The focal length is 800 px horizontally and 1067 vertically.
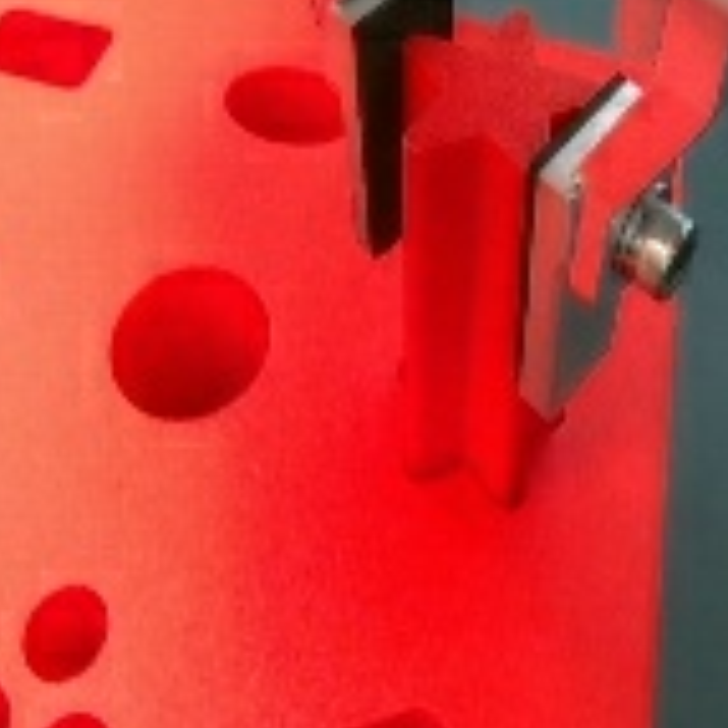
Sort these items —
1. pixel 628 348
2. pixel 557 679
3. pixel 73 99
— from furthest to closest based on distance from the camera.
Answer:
pixel 73 99 > pixel 628 348 > pixel 557 679

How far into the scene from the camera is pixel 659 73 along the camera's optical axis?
0.098m

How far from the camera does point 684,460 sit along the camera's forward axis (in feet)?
0.758

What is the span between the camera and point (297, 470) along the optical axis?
168 mm

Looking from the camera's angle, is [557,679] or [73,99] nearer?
[557,679]

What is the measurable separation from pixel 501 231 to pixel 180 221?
10.6 cm

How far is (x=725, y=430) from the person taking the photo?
0.237 meters

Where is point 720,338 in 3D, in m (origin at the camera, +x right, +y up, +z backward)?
(0.118, 0.007, -0.256)

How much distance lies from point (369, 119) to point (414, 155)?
0.058ft

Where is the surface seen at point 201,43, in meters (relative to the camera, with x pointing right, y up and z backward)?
(-0.047, 0.070, -0.244)

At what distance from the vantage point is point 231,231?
20.4 cm

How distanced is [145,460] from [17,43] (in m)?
0.137

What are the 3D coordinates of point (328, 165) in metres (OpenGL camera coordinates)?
(-0.009, 0.039, -0.217)

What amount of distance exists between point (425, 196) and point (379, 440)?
0.191 ft

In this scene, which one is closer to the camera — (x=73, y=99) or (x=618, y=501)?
(x=618, y=501)

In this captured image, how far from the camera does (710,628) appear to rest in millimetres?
204

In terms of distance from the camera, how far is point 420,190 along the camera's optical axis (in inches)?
4.84

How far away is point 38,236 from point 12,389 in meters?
0.036

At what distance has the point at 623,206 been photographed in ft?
0.339

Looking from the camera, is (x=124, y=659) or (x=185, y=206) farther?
(x=185, y=206)

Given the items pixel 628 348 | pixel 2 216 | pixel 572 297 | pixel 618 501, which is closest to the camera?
pixel 572 297

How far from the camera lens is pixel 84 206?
209 mm
